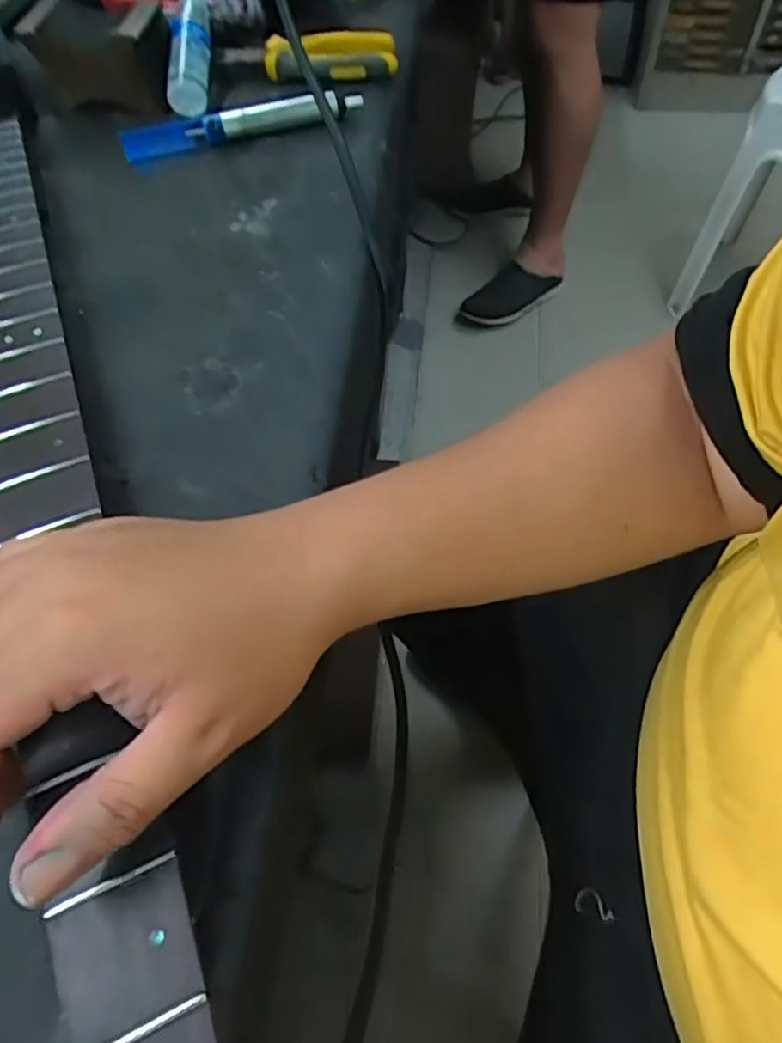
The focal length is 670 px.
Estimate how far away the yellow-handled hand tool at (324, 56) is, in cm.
55.7
